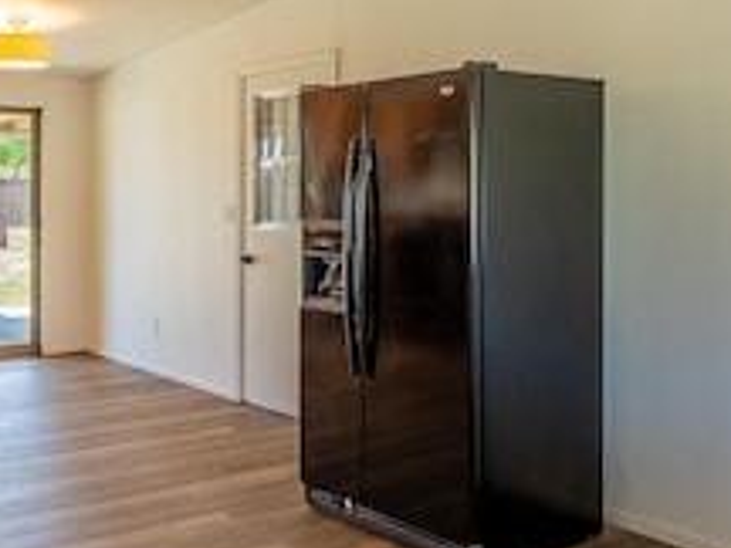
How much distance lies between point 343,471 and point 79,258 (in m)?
4.60

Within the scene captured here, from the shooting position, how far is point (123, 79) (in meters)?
7.40

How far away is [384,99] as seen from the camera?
12.6 ft

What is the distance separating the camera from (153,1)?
5367 millimetres

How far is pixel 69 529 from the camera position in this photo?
3824mm

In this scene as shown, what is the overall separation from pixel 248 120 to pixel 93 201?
249cm

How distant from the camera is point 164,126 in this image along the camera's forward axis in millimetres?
6888

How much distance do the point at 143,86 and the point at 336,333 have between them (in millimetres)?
3744

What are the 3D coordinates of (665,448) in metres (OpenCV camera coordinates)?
(1.13, 0.68, 4.13)

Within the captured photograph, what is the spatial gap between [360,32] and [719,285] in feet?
7.40

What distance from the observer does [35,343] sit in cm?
780

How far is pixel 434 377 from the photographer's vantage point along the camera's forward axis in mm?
3763

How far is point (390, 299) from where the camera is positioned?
389cm

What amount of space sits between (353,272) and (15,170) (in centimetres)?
478

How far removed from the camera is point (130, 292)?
24.6ft

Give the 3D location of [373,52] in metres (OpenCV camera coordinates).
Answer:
(0.01, -1.16, 5.10)

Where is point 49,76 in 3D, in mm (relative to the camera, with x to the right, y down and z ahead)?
(-2645, -1650, 7667)

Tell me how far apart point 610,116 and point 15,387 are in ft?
14.3
